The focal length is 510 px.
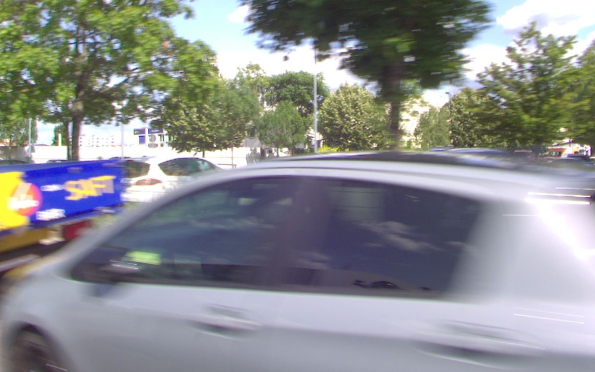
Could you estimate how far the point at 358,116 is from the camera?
43.2m

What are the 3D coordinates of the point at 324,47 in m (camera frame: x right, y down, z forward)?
(0.44, -2.18, 8.16)

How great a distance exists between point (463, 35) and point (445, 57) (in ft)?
1.56

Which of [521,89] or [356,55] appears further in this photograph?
[521,89]

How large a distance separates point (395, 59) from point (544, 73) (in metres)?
16.1

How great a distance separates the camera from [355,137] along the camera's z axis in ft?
143

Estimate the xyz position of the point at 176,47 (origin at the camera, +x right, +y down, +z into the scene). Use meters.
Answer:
(-3.38, -3.72, 13.74)

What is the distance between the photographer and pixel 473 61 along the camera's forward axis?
8.65 metres

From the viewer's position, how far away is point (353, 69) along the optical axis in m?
8.65

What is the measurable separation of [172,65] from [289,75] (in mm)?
42502

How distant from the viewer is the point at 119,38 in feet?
34.6

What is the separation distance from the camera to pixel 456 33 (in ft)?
29.8

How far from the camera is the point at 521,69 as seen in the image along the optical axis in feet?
72.9

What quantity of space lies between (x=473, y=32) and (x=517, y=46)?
51.0 ft

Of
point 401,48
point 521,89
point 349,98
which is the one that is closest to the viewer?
point 401,48

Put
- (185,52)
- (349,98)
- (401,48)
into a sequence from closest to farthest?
(401,48), (185,52), (349,98)

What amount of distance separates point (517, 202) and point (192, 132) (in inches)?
1293

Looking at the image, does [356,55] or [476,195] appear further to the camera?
[356,55]

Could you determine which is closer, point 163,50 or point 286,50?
point 286,50

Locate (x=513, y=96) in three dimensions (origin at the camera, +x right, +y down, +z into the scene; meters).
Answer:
(8.81, -3.52, 20.89)

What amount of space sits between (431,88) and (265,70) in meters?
48.5

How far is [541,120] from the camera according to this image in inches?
820

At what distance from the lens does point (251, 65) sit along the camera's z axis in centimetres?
5479
